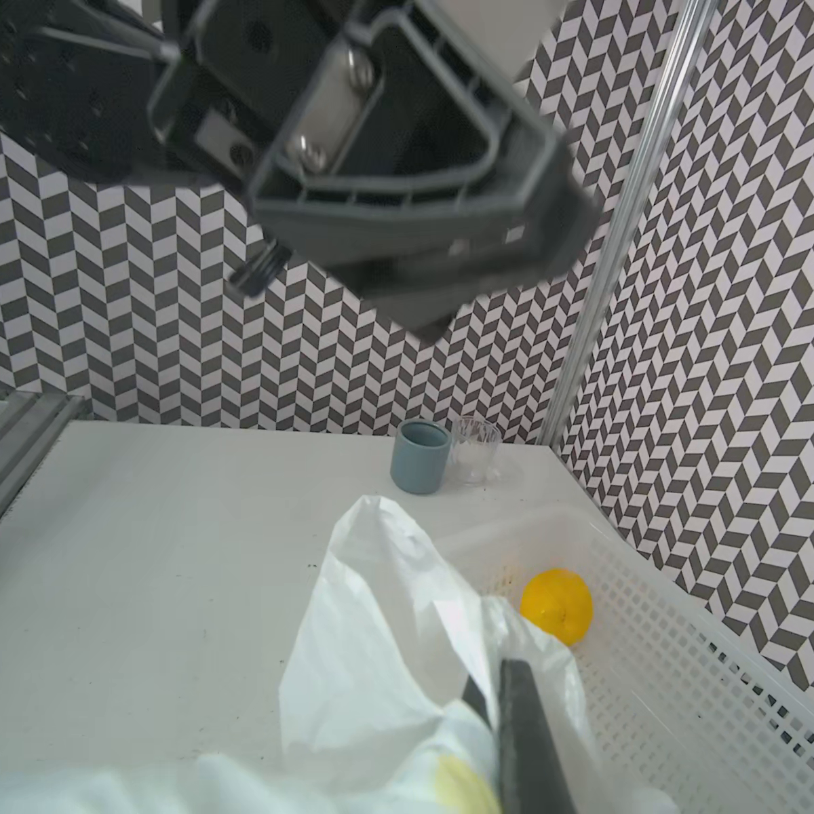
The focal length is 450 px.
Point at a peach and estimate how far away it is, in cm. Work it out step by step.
Pixel: (557, 606)
Edge pixels: (528, 582), (591, 622)
Apparent span = √((591 - 528)² + (622 - 582)²) = 75 px
Actual span ≈ 7.2 cm
Distance from the camera = focal length × actual span / apparent span = 450 × 7.2 / 75 = 43.2 cm
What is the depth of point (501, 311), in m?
0.741
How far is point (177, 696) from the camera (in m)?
0.339
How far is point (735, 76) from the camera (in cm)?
55.3
